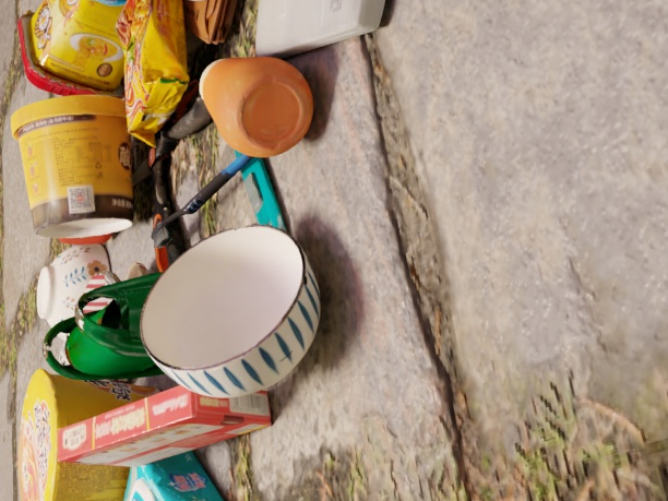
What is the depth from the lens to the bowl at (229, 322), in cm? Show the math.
Edge pixels: (141, 311), (320, 311)
Real span across the view ≈ 11.4 cm
Span in the image = 320 - 141 = 179 px
Focal length ≈ 1000 px
Distance = focal length · real span / span in the image = 1000 · 11.4 / 179 = 63.7 cm
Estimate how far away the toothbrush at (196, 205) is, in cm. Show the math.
Edge pixels: (153, 241), (244, 155)
Real span across the view ≈ 9.7 cm
Span in the image = √((244 - 153)² + (241 - 155)²) = 125 px
Distance = focal length · real span / span in the image = 1000 · 9.7 / 125 = 77.6 cm
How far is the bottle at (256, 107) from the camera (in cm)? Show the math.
Edge pixels: (200, 96), (313, 96)
Real span across the view ≈ 7.9 cm
Span in the image = 313 - 200 = 113 px
Distance = focal length · real span / span in the image = 1000 · 7.9 / 113 = 69.9 cm
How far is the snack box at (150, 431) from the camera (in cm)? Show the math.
Edge pixels: (57, 455), (267, 393)
Real span across the view ≈ 15.6 cm
Span in the image = √((267 - 57)² + (455 - 393)²) = 219 px
Distance = focal length · real span / span in the image = 1000 · 15.6 / 219 = 71.2 cm
